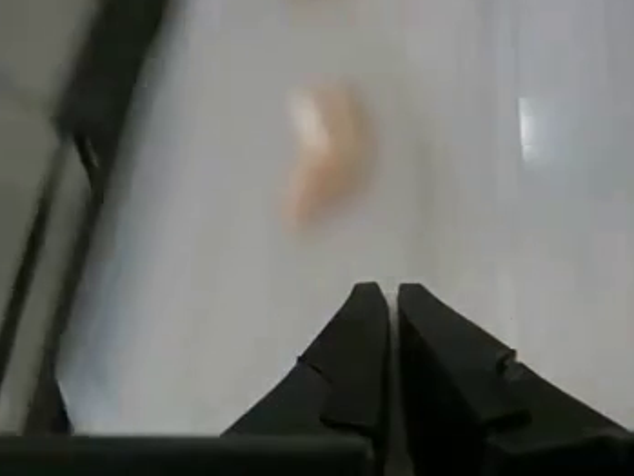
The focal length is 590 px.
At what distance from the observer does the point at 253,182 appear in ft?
1.065

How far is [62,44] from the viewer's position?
2.030 metres

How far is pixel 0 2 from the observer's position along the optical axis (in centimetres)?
232.1

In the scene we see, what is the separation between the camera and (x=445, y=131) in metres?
0.287

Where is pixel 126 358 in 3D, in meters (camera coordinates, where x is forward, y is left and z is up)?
(0.268, 0.085, -0.054)

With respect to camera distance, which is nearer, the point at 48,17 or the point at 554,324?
the point at 554,324

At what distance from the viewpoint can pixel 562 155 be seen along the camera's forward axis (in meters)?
0.258

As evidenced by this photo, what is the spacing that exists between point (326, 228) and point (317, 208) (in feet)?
0.043

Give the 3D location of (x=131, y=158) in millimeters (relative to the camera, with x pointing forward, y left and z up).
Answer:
(312, 97, 42)

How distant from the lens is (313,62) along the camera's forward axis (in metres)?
0.338

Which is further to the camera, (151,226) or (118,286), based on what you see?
(151,226)

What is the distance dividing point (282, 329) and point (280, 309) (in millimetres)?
10

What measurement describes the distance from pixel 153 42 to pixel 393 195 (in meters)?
0.208

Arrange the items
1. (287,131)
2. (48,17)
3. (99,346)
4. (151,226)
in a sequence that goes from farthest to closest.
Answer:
(48,17) > (287,131) > (151,226) > (99,346)

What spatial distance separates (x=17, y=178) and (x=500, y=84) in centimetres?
189.1

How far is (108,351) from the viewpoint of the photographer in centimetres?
26.0

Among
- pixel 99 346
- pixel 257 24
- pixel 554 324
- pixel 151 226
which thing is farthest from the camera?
pixel 257 24

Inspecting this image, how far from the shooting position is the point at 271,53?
1.164 ft

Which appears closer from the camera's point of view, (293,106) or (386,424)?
(386,424)

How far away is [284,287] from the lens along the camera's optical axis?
11.57 inches

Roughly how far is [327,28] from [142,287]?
0.599 ft

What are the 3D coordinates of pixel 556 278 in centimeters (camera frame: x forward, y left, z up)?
(24.1, -10.0, -1.7)

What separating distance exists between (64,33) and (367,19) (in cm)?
202.6
